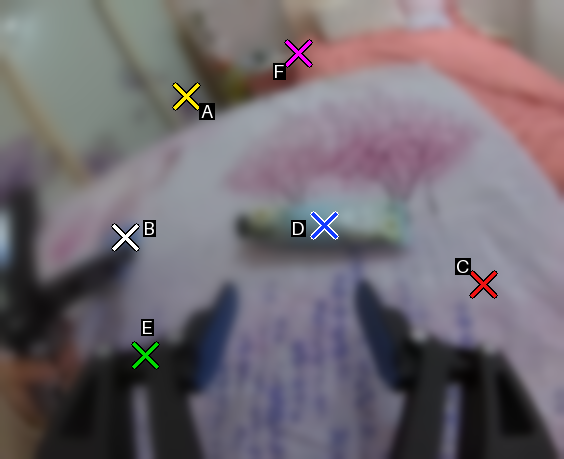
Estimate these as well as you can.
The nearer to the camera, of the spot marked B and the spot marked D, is the spot marked D.
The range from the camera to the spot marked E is 71 mm.
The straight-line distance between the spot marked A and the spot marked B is 1856 mm.
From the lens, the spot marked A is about 1664 mm away.
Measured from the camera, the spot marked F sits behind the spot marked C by 1359 mm.
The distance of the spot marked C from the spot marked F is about 1847 mm.
